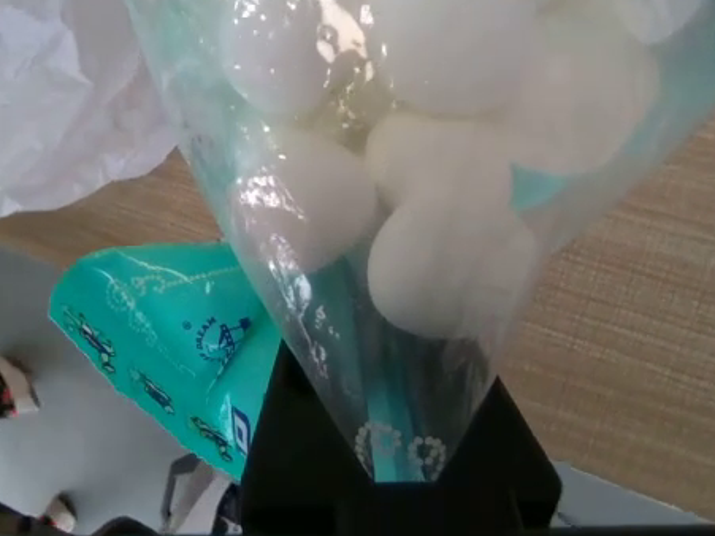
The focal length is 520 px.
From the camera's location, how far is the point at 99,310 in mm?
102

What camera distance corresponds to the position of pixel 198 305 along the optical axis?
106mm

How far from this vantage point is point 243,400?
0.107m

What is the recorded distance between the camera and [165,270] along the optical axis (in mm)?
105

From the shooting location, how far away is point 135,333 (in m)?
0.104

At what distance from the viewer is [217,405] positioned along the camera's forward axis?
110mm

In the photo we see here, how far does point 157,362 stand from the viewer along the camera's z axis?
0.349ft

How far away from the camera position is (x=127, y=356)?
0.349ft

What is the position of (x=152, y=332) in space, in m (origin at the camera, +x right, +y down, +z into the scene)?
(-0.042, 0.013, 0.104)

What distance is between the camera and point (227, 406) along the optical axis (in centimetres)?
10.9
